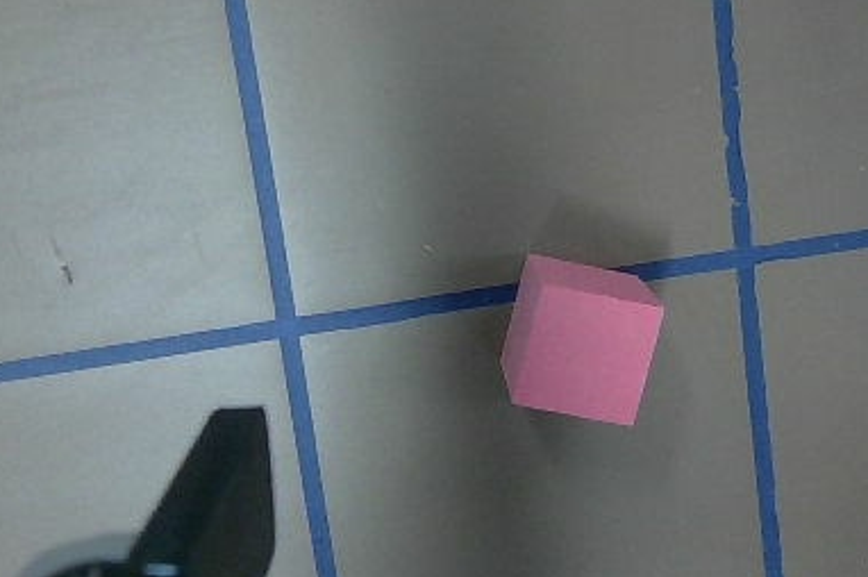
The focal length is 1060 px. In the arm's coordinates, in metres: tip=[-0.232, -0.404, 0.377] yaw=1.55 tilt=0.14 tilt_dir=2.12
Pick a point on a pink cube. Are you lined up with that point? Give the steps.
Pink cube: pixel (587, 323)
Spot straight below the gripper: (460, 148)
Error right in the image ≈ 0.054 m
Error up in the image ≈ -0.075 m
Image right, in the arm's axes = (cos(yaw), sin(yaw)) = (cos(1.55), sin(1.55)) = (0.021, 1.000)
Image up, in the arm's axes = (-sin(yaw), cos(yaw)) = (-1.000, 0.021)
Move = error right × image right + error up × image up = 0.054 × (0.021, 1.000) + (-0.075) × (-1.000, 0.021) = (0.076, 0.052) m
Target = tip + move = (-0.232, -0.404) + (0.076, 0.052) = (-0.156, -0.352) m
Distance to move = √(0.076² + 0.052²) = 0.092 m
Lined up (within 0.02 m)? 0.092 ≥ 0.02, so no
